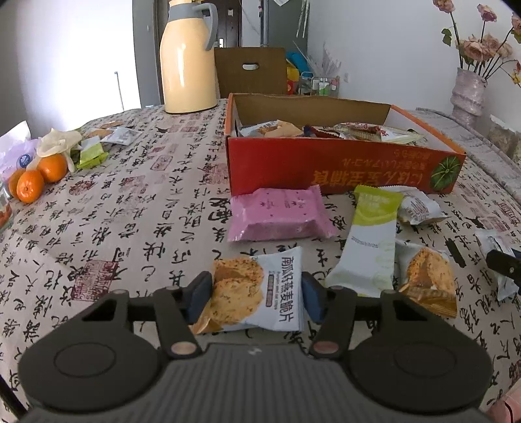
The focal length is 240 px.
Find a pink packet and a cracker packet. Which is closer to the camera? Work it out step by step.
Pink packet: at (277, 215), depth ≈ 20.6 cm
Cracker packet: at (241, 293), depth ≈ 13.4 cm
Compare the depths: 13.4 < 20.6
Closer to the camera: cracker packet
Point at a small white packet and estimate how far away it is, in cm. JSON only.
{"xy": [417, 208], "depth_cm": 21.3}
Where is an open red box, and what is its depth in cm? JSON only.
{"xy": [326, 166], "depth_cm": 24.0}
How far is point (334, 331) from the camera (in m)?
0.067
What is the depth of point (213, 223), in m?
0.230
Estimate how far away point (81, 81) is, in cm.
195.0
